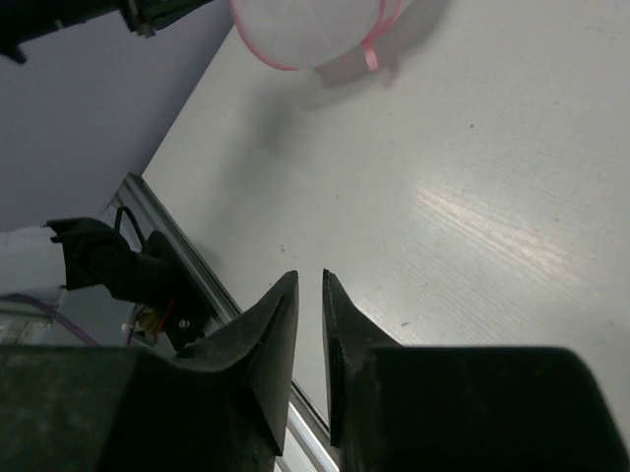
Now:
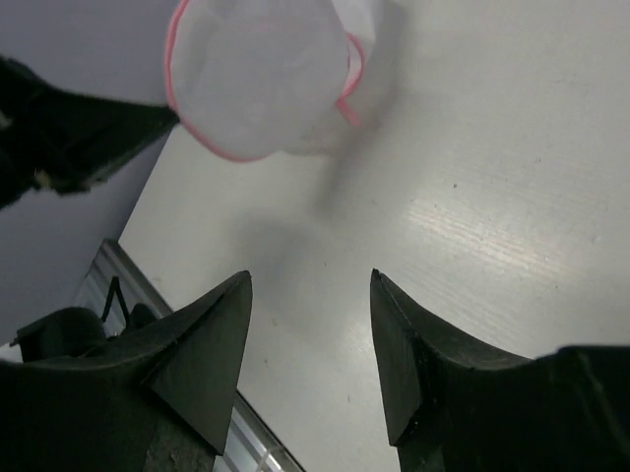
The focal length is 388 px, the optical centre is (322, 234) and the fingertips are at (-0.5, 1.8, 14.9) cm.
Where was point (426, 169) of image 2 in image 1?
[445, 110]
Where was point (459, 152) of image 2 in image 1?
[479, 93]
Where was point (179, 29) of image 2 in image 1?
out of view
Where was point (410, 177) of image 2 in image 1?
[429, 117]
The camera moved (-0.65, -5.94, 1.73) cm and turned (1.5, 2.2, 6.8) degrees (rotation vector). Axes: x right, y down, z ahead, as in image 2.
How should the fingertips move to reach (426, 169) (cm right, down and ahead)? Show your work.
Match in image 1: (445, 110)
Lens distortion: small
Without the rotation = (445, 110) rotated by (-1.5, -2.2, -6.8) degrees = (413, 110)
Disparity in y = 110 - 169 = -59 px
Pixels from centre = 110 - 234 = -124 px
Depth = (focal length · move down - pixels from centre · move ahead) / disparity = (388 · (-5.94) - (-124) · 1.73) / (-59) = (-2304.72 - (-214.52)) / (-59) = -2090.2 / (-59) = 35.4 cm
Right of the camera = (x - centre x) · depth / focal length = (426 - 322) · 35.4 / 388 = 9.5 cm
Down from the camera = (y - centre y) · depth / focal length = (169 - 234) · 35.4 / 388 = -5.9 cm
From the fingertips = (right, down, depth) - fingertips = (9.5, -5.9, 35.4) - (-0.5, 1.8, 14.9) = (10.0, -7.7, 20.5) cm
Would the fingertips close on that exact spot? no
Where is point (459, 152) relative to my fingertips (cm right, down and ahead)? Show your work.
Match in image 1: (479, 93)
Lens distortion: small
Without the rotation = (479, 93) rotated by (-1.5, -2.2, -6.8) degrees = (444, 90)
Disparity in y = 90 - 152 = -62 px
Pixels from centre = 90 - 234 = -144 px
Depth = (focal length · move down - pixels from centre · move ahead) / disparity = (388 · (-5.94) - (-144) · 1.73) / (-62) = (-2304.72 - (-249.12)) / (-62) = -2055.6 / (-62) = 33.2 cm
Right of the camera = (x - centre x) · depth / focal length = (459 - 322) · 33.2 / 388 = 11.7 cm
Down from the camera = (y - centre y) · depth / focal length = (152 - 234) · 33.2 / 388 = -7.0 cm
From the fingertips = (right, down, depth) - fingertips = (11.7, -7.0, 33.2) - (-0.5, 1.8, 14.9) = (12.2, -8.8, 18.3) cm
Would the fingertips close on that exact spot? no
